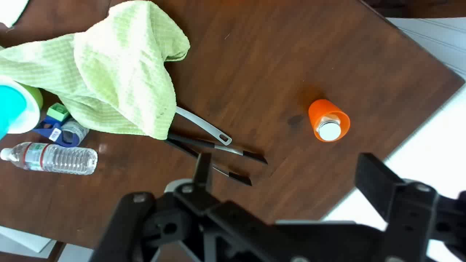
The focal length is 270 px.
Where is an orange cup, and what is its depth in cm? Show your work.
Location: (320, 109)
Edges: (311, 125), (345, 113)
Apparent size = √((345 − 311)² + (125 − 113)²) = 36 px
True size ≈ 7.5 cm
Depth = focal length × true size / apparent size = 270 × 7.5 / 36 = 56.2 cm
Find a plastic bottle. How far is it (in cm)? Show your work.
Location: (58, 158)
Edges: (47, 171), (50, 144)
Apparent size = √((50 − 47)² + (171 − 144)²) = 27 px
True size ≈ 6.2 cm
Depth = focal length × true size / apparent size = 270 × 6.2 / 27 = 62.0 cm
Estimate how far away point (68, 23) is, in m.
0.515
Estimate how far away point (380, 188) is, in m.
0.133
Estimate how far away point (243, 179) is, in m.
0.758
